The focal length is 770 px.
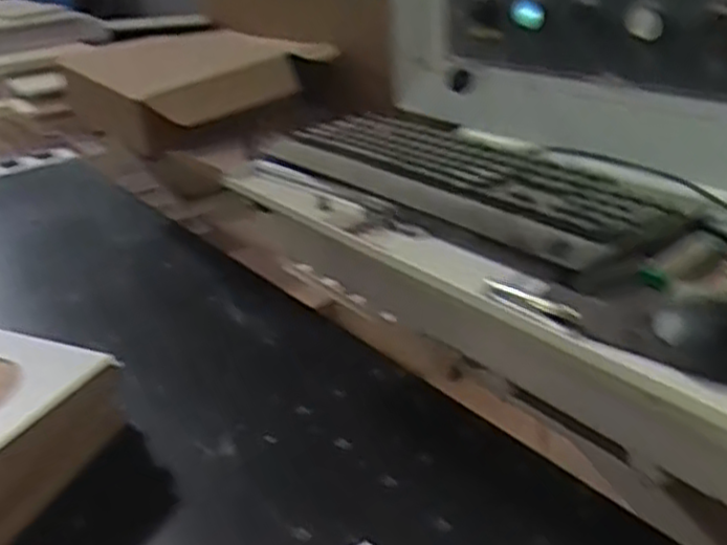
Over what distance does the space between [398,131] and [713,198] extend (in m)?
0.335

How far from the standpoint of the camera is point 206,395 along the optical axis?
0.846 m

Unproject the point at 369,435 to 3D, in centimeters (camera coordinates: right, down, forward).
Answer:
(0.6, 16.3, 77.3)

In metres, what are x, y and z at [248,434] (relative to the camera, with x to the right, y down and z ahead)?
(-0.116, 0.164, 0.782)

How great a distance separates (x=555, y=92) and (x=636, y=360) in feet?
1.249

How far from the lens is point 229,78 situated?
1176 mm

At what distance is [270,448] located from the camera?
2.496 feet

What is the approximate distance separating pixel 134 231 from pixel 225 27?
1.756ft

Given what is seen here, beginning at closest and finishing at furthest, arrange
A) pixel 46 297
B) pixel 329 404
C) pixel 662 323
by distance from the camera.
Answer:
pixel 662 323 → pixel 329 404 → pixel 46 297

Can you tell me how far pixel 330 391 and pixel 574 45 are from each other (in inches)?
16.78

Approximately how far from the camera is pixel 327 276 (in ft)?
6.654

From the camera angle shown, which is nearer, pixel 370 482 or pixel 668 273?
pixel 668 273

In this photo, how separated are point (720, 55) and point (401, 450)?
0.444 m

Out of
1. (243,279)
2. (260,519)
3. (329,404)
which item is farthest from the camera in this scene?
(243,279)

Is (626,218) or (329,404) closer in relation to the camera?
(626,218)

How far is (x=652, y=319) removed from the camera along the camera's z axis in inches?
18.77

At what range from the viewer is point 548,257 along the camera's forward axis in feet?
1.857

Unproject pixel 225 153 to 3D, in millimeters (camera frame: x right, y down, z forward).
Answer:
(-228, -196, 1276)

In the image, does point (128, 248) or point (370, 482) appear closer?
point (370, 482)

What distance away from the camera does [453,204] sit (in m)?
0.651

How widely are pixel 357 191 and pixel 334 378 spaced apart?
0.220 meters

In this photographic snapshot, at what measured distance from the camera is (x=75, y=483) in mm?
725

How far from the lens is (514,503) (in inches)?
26.14
